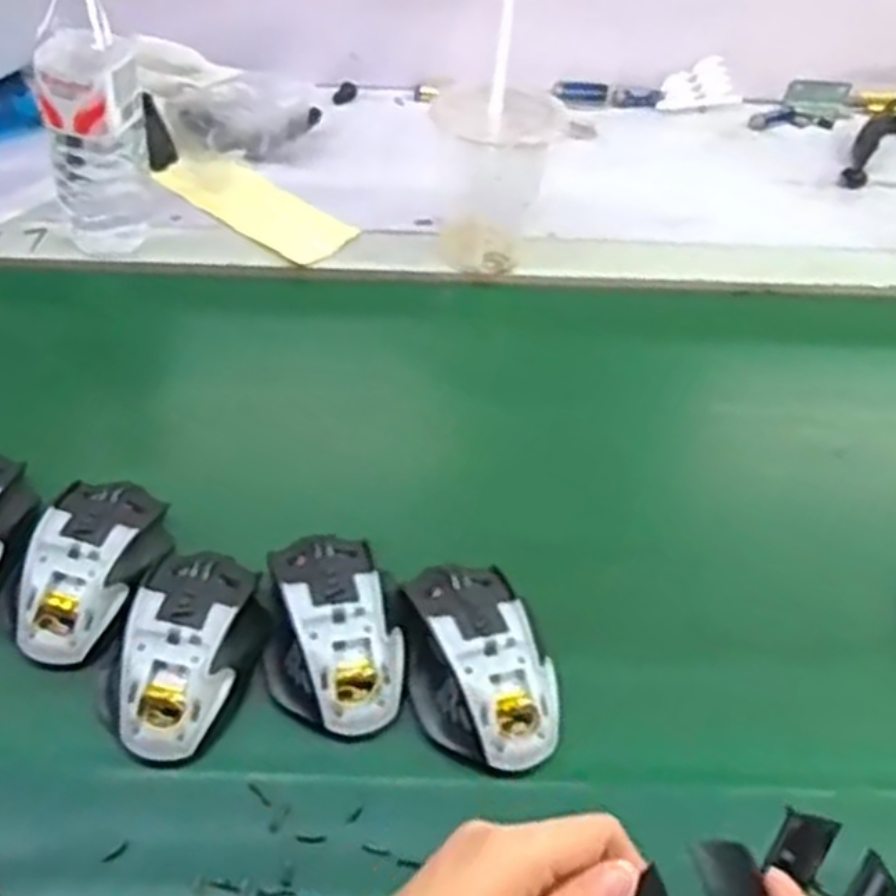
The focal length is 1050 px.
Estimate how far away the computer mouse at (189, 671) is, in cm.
54.7
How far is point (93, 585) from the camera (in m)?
0.565
